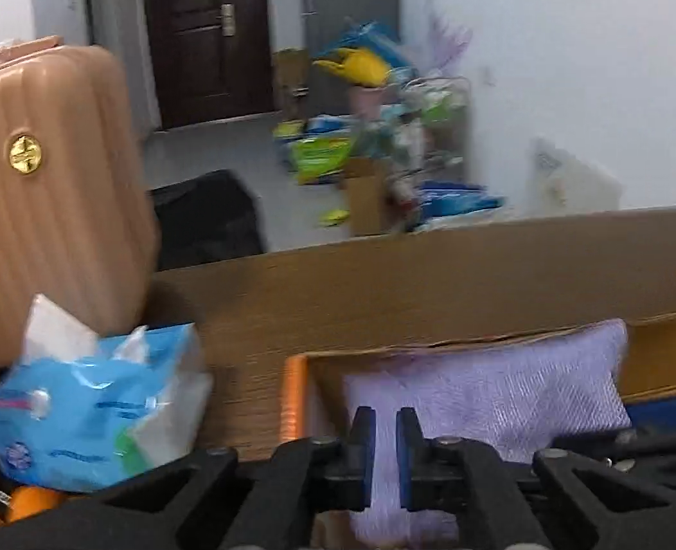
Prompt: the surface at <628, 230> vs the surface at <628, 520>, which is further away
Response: My answer is the surface at <628, 230>.

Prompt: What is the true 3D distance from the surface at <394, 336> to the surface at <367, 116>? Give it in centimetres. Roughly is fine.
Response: About 228 cm.

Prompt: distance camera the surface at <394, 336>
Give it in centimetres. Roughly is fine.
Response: About 34 cm from the camera.

